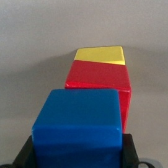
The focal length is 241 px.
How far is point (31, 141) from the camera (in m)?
0.144
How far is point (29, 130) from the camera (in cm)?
30.8
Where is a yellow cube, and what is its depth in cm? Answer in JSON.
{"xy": [101, 55], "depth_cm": 24.3}
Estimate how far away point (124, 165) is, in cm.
12.8
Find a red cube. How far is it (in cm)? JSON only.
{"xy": [98, 87], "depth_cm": 17.8}
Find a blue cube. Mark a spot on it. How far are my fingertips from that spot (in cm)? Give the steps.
Where the fingertips would meet: at (80, 145), depth ≈ 16.4 cm
Blue cube: at (77, 147), depth ≈ 13.2 cm
Ahead = object depth − fingertip depth = 13.2 − 16.4 = -3.2 cm
Right of the fingertips ≈ 0.1 cm
Down from the fingertips ≈ -1.1 cm
Straight-line distance = √(ahead² + right² + down²) = √((-3.2)² + 0.1² + (-1.1)²) = 3.4 cm
